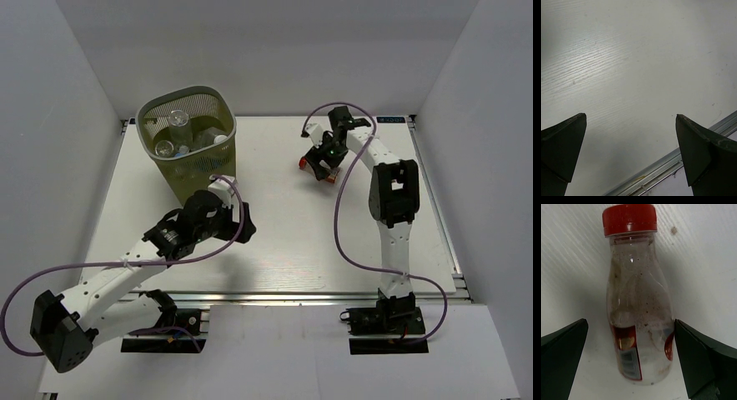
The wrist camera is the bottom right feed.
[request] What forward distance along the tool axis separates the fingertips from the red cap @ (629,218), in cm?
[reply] 2.8 cm.
